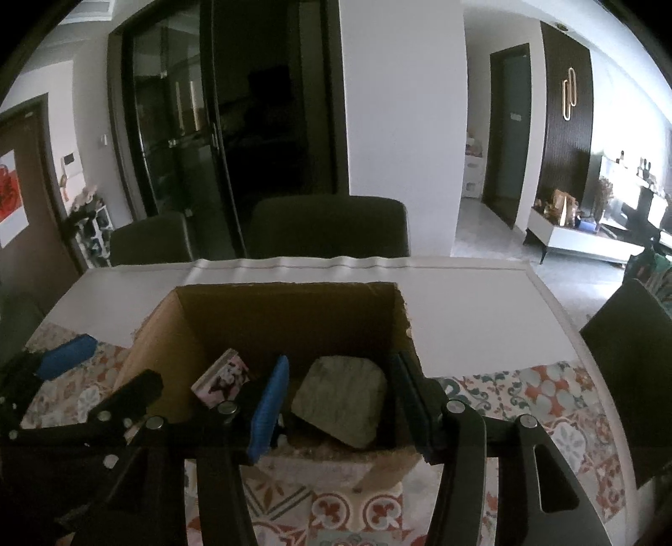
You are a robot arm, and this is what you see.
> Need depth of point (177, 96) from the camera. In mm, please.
approximately 1005 mm
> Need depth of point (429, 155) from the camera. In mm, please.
approximately 1101 mm
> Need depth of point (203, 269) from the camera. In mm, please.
approximately 552 mm
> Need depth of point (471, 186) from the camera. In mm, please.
approximately 2919 mm
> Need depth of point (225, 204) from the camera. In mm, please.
approximately 1454 mm
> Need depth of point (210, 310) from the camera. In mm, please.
approximately 248 mm
